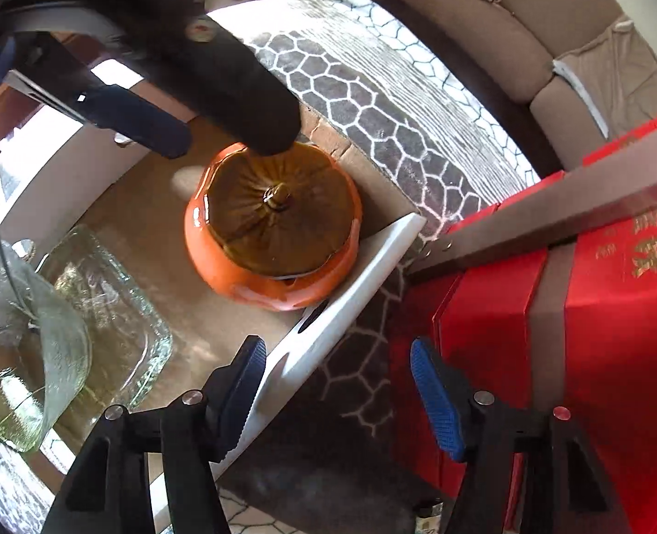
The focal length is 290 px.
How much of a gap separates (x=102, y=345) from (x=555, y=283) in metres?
0.240

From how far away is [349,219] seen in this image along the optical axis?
0.128 metres

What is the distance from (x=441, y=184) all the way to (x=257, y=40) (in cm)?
23.5

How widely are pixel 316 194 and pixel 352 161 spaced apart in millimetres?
39

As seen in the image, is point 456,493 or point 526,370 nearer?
point 526,370

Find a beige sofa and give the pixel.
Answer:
(500, 41)

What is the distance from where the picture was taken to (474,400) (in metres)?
0.069

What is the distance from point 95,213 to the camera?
0.486 ft

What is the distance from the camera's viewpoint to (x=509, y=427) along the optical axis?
0.056 meters

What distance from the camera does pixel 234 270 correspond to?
113mm

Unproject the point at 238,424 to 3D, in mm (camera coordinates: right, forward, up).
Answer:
(-29, 77, -49)

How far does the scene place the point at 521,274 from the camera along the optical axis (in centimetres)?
10.4

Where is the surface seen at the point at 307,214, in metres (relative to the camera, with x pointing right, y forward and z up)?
(-0.009, 0.121, 0.023)

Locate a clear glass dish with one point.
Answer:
[107, 305]

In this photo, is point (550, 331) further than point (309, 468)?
No

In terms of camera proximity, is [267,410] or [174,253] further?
[174,253]

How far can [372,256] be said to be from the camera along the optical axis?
14.0 cm

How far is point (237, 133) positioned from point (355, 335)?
0.153 metres

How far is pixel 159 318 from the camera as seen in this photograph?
14.5 centimetres
